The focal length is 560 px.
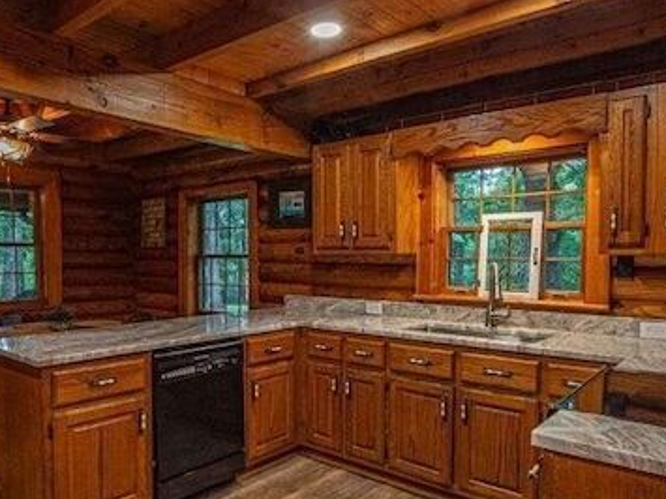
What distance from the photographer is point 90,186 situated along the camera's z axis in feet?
19.7

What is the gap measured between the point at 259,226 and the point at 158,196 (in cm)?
161

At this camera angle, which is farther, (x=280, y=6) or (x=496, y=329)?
(x=496, y=329)

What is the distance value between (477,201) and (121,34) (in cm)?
252

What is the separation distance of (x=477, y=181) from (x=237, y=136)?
1.70 m

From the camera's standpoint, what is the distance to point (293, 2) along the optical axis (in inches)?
102

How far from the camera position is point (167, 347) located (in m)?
2.90

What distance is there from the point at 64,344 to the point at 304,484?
1.67 meters

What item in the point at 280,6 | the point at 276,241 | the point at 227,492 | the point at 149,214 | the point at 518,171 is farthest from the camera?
the point at 149,214

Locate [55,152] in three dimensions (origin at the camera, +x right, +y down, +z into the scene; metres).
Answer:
(-2.86, -0.99, 5.59)

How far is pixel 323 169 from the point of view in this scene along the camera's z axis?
4.30 m

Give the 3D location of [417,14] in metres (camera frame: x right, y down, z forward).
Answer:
(0.40, -1.15, 2.97)

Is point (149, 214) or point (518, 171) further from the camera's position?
point (149, 214)

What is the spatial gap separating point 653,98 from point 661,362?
1310 mm

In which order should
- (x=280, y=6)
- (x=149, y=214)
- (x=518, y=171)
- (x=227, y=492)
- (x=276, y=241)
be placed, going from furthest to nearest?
1. (x=149, y=214)
2. (x=276, y=241)
3. (x=518, y=171)
4. (x=227, y=492)
5. (x=280, y=6)

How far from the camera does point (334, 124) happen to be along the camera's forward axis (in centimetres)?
453

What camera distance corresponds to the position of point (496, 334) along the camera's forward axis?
348cm

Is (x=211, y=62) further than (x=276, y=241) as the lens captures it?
No

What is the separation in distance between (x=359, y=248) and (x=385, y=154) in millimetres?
670

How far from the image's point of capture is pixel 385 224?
13.0 ft

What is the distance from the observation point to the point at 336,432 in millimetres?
3642

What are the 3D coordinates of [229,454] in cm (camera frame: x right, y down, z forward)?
(-63, 125, 327)

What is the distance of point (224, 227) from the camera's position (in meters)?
5.67
